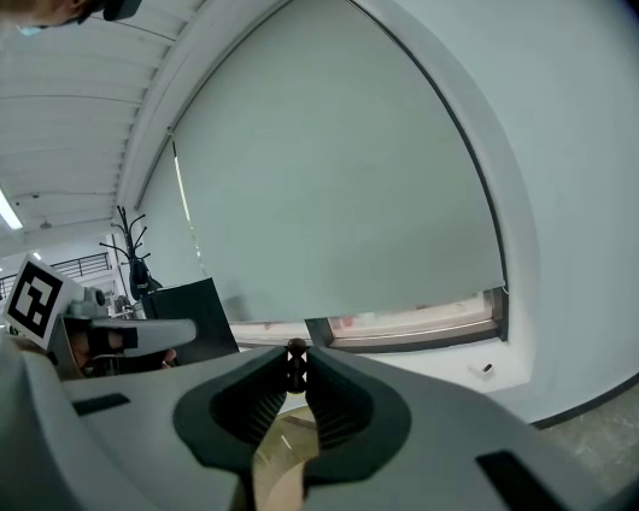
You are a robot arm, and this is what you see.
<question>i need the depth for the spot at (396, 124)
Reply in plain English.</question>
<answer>The camera is 23.0 inches from the spot at (396, 124).</answer>
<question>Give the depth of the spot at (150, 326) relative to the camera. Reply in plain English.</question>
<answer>It's about 4.7 inches away.</answer>
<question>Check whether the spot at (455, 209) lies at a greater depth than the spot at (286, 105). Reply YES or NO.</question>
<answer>NO</answer>
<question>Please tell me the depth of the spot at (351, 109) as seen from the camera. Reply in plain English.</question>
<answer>About 24.9 inches.</answer>
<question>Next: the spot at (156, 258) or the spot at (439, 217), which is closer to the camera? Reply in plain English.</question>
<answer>Going with the spot at (439, 217).</answer>
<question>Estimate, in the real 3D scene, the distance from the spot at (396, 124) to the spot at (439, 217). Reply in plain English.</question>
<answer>My estimate is 14.8 inches.</answer>
